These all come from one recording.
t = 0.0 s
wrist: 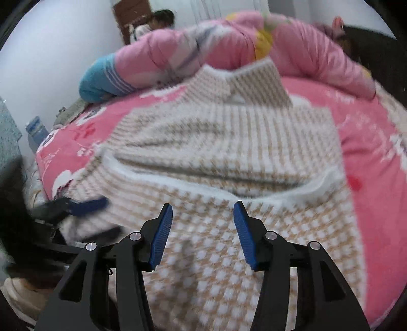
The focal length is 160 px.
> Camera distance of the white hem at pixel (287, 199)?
13.7 cm
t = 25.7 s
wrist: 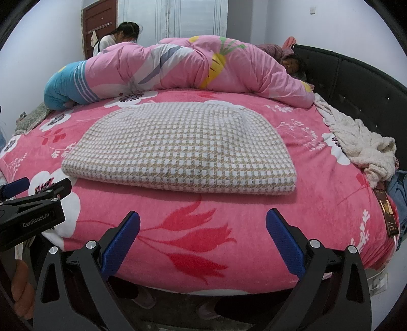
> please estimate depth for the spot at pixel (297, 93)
55.7 cm
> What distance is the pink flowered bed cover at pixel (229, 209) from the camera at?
23.2 cm
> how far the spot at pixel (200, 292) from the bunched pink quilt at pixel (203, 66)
72.7 cm
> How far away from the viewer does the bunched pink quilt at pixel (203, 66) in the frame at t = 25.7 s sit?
56.4 cm
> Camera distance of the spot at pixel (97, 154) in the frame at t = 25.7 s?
25.3 cm
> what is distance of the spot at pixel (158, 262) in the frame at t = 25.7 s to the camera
18.3 cm
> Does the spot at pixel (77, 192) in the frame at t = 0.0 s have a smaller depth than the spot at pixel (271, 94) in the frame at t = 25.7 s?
Yes
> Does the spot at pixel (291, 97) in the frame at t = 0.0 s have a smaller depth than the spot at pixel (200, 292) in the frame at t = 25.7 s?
No
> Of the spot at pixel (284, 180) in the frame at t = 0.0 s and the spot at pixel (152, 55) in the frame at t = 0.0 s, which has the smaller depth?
The spot at pixel (284, 180) in the frame at t = 0.0 s
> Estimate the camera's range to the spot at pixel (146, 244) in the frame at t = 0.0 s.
7.1 cm
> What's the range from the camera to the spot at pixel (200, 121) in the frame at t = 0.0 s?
23.6 cm
